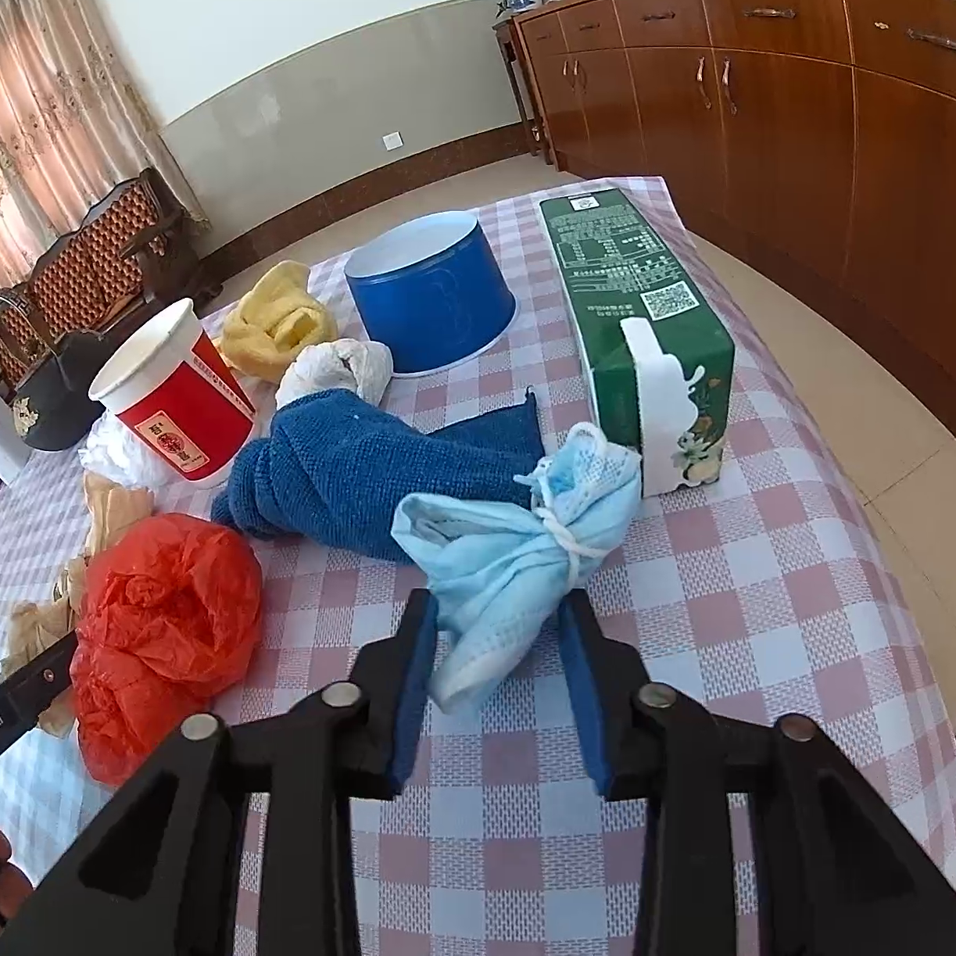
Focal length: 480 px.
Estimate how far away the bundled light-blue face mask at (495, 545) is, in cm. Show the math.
Real span ≈ 4.0 cm
Edge pixels: (436, 495), (560, 600)
Apparent span = √((560 - 436)² + (600 - 495)²) = 162 px
Depth = focal length · real span / apparent span = 480 · 4.0 / 162 = 11.9 cm
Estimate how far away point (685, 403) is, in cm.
11.1
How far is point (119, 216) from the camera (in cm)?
158.2
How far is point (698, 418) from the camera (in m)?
0.115
